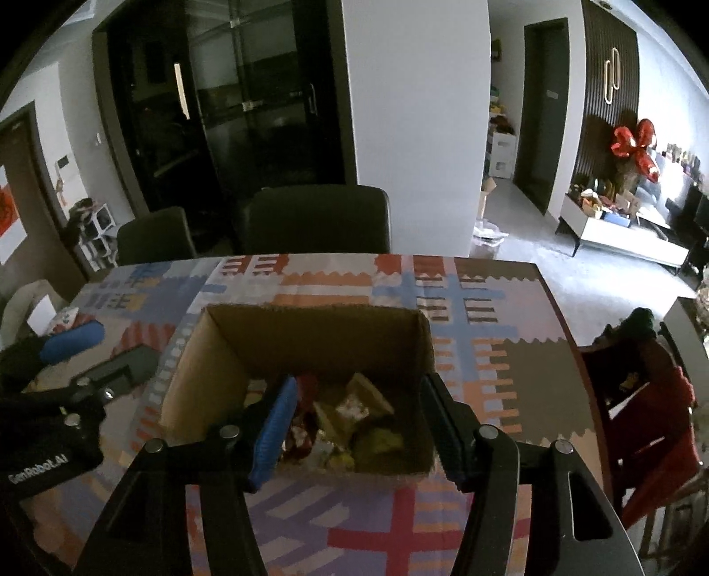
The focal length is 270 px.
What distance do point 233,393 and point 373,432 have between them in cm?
18.3

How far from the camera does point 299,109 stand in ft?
3.379

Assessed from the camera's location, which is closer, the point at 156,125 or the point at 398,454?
the point at 398,454

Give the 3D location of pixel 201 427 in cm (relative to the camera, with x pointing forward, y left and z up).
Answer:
(23.7, 16.8, -13.1)

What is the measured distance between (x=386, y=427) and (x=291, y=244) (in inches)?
19.32

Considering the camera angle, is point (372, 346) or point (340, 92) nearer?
point (372, 346)

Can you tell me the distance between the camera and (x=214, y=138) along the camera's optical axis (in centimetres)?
113.7

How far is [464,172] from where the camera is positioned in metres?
1.110

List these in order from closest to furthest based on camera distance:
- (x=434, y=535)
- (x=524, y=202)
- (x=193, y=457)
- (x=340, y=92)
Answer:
(x=193, y=457), (x=434, y=535), (x=340, y=92), (x=524, y=202)

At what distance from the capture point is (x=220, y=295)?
51.7 cm

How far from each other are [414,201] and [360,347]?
1.145 m

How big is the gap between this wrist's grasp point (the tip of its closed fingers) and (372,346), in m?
0.159

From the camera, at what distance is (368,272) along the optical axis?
530mm

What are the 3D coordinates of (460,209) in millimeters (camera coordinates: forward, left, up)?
(1256, -513, 483)

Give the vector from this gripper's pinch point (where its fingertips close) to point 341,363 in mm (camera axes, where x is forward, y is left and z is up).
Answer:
(189, 21, -32)

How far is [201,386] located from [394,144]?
1183 mm

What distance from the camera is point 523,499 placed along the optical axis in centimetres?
22.2

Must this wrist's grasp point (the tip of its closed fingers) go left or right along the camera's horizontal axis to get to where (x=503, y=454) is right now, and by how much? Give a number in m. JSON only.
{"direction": "right", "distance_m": 0.041}

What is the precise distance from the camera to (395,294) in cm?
48.3

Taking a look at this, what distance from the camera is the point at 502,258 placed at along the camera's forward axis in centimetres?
173.0

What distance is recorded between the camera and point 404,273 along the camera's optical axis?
52.0cm

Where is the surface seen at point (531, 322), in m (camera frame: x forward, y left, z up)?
(0.410, -0.302, -0.031)

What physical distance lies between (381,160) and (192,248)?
34.73 inches

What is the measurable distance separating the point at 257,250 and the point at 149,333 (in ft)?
1.140

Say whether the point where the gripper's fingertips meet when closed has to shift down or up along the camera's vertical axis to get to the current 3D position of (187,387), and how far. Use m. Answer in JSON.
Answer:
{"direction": "down", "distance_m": 0.045}

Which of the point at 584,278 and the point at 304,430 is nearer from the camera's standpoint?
the point at 304,430

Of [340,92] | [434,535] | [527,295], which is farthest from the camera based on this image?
[340,92]
